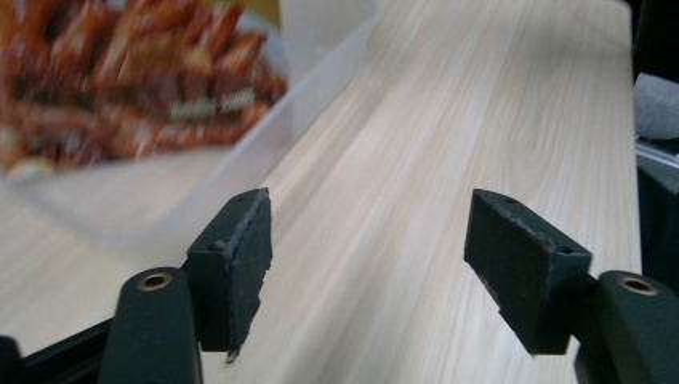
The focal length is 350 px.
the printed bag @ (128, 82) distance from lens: 0.161 metres.
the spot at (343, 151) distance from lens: 0.228 metres.
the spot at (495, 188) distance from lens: 0.218 metres.
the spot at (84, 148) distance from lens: 0.190 metres.
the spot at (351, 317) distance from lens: 0.165 metres.
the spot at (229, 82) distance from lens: 0.175 metres.
